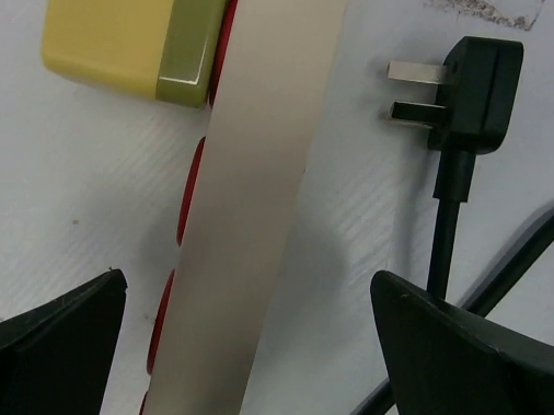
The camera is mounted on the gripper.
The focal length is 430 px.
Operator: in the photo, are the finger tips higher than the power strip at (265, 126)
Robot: No.
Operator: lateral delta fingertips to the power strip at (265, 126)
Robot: 5 mm right.
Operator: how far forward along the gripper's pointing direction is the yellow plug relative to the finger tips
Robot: 30 mm.
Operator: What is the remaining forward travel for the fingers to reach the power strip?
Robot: 13 mm.
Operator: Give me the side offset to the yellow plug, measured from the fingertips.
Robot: 31 mm left.
